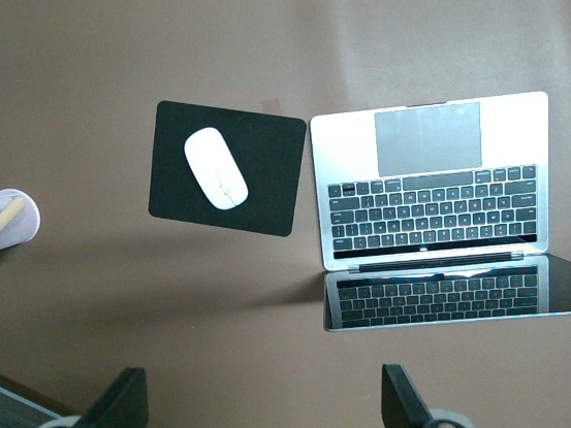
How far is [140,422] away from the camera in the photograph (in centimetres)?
14.3

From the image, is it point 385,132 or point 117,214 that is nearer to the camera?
point 385,132

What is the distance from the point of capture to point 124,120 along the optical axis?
1.820 feet

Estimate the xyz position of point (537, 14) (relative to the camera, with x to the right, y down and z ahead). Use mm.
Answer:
(311, -246, 492)

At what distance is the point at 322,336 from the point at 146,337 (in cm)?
26.4

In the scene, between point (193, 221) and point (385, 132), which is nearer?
point (385, 132)

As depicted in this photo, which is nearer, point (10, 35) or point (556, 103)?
point (556, 103)

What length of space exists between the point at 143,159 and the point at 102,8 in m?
0.20

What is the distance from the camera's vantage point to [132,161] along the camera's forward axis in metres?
0.56

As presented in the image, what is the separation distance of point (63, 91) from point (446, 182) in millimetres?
535

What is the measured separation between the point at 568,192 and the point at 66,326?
73.7cm

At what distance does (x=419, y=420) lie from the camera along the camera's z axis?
0.11 metres

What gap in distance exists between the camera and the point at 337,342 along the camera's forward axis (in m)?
0.57

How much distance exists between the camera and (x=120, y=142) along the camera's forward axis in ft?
1.84

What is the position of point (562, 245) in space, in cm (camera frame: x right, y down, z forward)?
(37.1, 4.3, 52.5)

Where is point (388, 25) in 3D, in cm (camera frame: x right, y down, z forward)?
(13.1, -24.0, 50.9)

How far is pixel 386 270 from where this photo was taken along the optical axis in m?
0.54

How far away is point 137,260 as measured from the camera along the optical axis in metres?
0.58

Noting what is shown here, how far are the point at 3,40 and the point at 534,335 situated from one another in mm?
838

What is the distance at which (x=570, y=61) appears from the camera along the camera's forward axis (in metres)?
0.49

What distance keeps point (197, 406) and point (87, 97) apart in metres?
0.48
